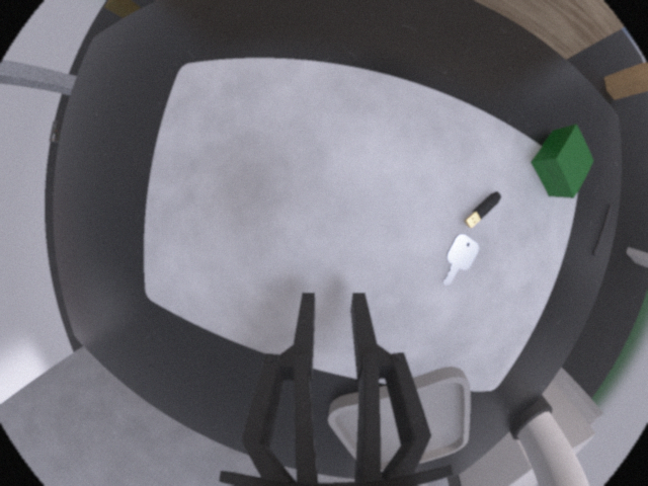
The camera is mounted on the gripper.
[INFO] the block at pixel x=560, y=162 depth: 11.2 centimetres
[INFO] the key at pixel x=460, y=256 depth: 17.3 centimetres
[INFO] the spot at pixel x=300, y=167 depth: 17.9 centimetres
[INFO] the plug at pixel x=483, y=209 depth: 15.6 centimetres
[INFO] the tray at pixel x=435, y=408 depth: 20.9 centimetres
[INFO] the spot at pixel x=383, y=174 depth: 17.2 centimetres
